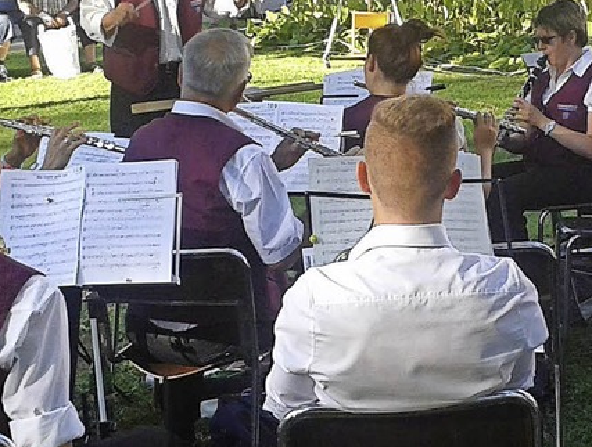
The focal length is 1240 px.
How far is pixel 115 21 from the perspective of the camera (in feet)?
18.0

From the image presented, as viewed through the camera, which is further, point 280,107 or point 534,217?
point 534,217

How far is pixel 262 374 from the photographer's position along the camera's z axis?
3.56m

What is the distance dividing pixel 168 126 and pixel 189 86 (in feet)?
0.48

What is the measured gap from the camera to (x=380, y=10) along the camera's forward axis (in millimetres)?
12111

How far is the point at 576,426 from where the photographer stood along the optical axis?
13.5 feet

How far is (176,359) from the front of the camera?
11.8 ft

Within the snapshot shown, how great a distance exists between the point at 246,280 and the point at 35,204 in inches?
23.5

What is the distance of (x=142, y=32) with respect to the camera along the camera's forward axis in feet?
18.2

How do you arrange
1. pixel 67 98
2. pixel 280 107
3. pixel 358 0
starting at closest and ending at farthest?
pixel 280 107
pixel 67 98
pixel 358 0

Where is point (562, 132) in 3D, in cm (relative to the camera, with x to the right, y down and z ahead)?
(105, -36, 490)

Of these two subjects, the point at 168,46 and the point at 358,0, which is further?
the point at 358,0

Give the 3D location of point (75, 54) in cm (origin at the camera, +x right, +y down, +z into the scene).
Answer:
(-211, -162, 1183)

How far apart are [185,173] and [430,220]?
1339mm

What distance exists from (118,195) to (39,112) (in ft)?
22.2

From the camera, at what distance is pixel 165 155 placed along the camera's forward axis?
3588mm

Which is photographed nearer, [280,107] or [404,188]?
[404,188]

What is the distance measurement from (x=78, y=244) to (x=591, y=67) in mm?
2595

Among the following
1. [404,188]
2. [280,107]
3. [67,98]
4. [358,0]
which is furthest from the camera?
[358,0]

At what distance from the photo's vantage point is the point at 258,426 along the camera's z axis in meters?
3.49

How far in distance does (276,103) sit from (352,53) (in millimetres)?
7767

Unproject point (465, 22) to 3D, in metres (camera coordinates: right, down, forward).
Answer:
(1.56, -1.86, 11.48)

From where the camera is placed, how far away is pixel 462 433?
219 centimetres
